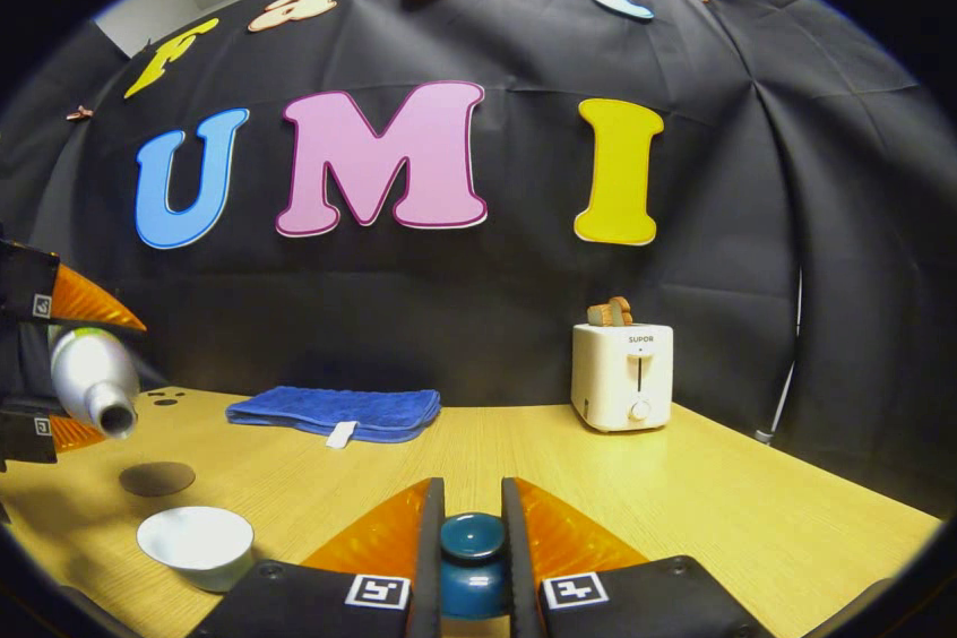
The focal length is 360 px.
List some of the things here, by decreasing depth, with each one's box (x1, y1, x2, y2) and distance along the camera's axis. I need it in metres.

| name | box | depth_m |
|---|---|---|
| yellow letter I | [574, 98, 664, 245] | 0.573 |
| blue towel | [226, 386, 440, 442] | 0.534 |
| pink letter M | [276, 80, 486, 238] | 0.534 |
| white toaster | [571, 324, 673, 432] | 0.460 |

